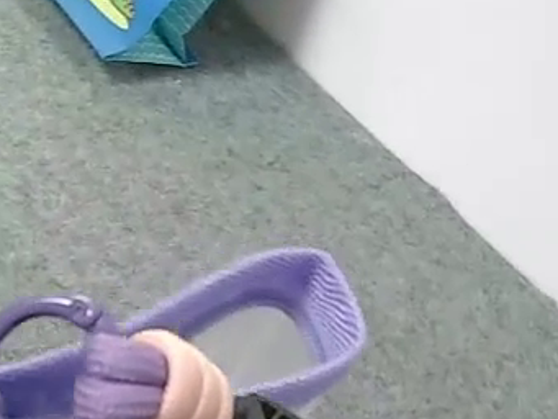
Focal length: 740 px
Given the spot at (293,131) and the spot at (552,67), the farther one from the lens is the spot at (293,131).
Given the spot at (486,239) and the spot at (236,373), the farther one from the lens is the spot at (486,239).
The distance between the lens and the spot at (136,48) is 53 centimetres.
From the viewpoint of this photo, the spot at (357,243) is 49 centimetres away.
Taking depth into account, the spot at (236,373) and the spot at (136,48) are 26 centimetres apart.
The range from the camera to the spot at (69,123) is 49 centimetres.
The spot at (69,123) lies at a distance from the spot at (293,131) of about 16 centimetres.
